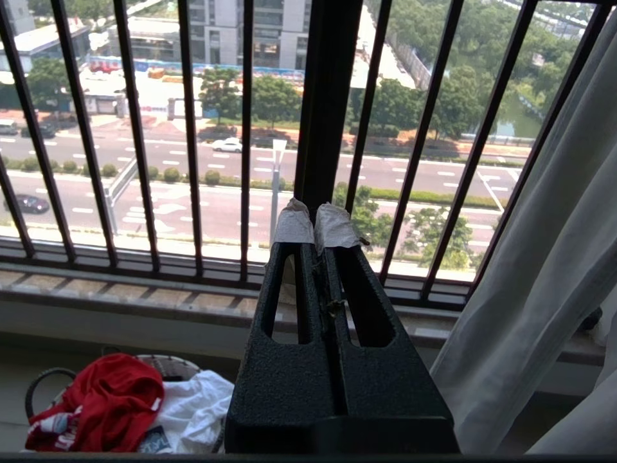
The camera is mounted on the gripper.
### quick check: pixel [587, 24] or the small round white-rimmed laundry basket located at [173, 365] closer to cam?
It's pixel [587, 24].

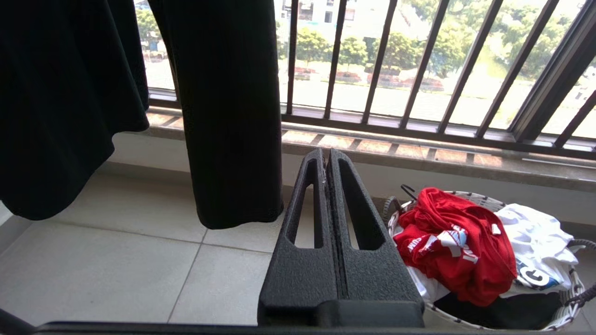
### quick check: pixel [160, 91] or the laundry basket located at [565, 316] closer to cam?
It's the laundry basket located at [565, 316].

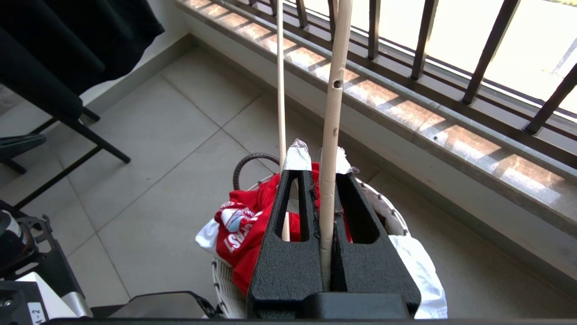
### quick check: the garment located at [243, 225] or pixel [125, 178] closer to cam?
It's the garment located at [243, 225].

